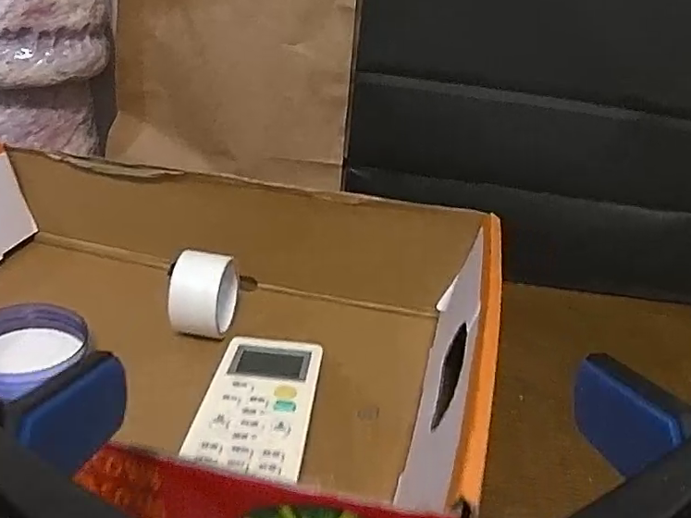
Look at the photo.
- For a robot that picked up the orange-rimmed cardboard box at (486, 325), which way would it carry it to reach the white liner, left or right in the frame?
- left
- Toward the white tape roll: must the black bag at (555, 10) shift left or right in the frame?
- left
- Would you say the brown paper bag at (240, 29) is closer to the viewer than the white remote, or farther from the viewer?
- farther
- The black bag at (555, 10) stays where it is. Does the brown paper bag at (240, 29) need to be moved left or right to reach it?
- right
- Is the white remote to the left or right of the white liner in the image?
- right
